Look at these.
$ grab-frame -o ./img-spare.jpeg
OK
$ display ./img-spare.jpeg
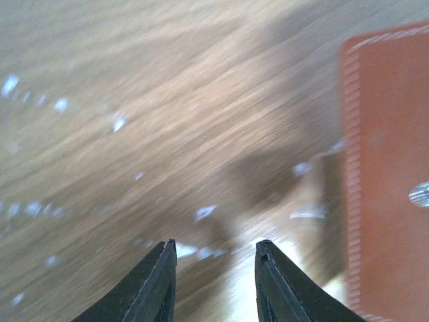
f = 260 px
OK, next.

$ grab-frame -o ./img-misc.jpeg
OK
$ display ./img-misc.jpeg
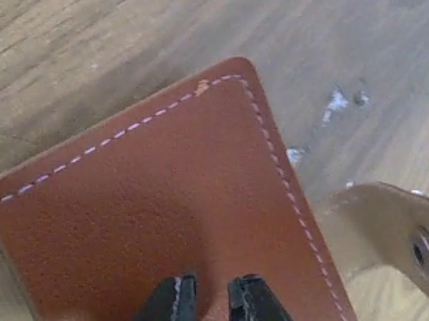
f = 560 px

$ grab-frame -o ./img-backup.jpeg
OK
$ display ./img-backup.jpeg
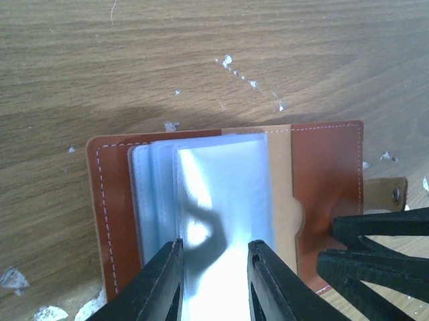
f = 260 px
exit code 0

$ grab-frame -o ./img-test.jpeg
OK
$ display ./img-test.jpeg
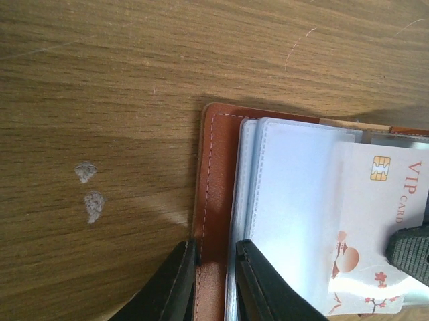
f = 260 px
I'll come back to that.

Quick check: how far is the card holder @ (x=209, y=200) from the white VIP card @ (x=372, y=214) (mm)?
Approximately 81 mm.

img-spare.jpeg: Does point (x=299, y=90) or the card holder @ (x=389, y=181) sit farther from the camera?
Point (x=299, y=90).

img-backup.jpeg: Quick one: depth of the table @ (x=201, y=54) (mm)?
Approximately 124 mm.

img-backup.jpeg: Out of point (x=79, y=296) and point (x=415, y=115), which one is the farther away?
Point (x=415, y=115).

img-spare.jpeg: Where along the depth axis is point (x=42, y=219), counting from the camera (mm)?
Approximately 92 mm.

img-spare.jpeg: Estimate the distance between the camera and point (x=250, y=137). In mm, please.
Approximately 115 mm.

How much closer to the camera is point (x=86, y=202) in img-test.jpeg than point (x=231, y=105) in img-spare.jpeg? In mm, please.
36 mm.

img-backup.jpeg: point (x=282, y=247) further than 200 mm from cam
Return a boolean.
False

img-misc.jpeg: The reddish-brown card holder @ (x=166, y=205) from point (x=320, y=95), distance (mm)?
Approximately 62 mm.

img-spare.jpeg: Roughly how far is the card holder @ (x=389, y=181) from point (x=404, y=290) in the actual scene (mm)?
Approximately 40 mm.

